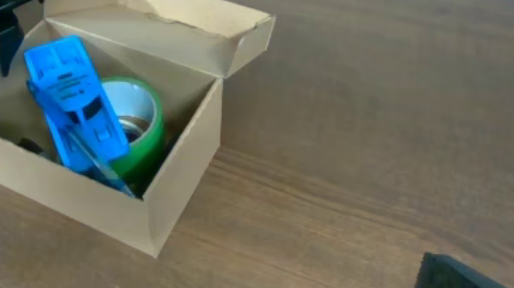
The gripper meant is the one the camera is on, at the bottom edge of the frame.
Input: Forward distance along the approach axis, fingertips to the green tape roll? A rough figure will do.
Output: 324 mm
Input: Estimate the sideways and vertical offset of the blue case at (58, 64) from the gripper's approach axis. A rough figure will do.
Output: left: 130 mm / down: 65 mm
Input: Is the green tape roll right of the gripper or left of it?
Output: left
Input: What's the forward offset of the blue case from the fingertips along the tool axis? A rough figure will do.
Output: 319 mm
